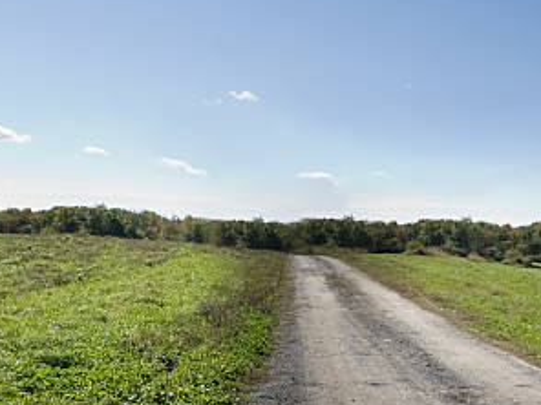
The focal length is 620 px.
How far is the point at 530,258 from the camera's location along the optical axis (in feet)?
238

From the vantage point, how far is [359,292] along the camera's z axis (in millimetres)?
27573

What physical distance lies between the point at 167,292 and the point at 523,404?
13.9m

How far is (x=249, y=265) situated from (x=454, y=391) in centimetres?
3074

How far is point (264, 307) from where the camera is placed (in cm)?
2109

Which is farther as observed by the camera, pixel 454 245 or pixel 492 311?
pixel 454 245

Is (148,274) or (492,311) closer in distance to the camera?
(492,311)

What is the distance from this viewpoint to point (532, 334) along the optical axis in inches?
691

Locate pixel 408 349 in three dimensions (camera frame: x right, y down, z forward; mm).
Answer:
(3295, 3569, 15035)

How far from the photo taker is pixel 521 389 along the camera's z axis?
11.7m

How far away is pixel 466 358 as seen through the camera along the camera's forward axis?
14294 mm

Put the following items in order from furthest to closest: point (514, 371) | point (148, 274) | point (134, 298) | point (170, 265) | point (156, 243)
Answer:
point (156, 243), point (170, 265), point (148, 274), point (134, 298), point (514, 371)

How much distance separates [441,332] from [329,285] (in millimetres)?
13001

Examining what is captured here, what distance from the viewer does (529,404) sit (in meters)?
10.7

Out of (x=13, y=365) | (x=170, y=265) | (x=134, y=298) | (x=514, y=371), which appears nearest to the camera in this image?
(x=13, y=365)

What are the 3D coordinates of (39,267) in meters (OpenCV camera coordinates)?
(-11.61, 3.28, 30.32)

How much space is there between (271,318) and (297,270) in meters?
21.0

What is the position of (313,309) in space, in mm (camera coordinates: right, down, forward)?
(1475, 3779, 21726)

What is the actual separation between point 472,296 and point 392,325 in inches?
387

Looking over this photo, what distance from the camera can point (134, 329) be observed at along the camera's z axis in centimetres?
1460

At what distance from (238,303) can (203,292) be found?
8.03 ft

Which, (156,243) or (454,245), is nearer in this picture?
(156,243)

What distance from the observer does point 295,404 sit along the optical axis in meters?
10.0
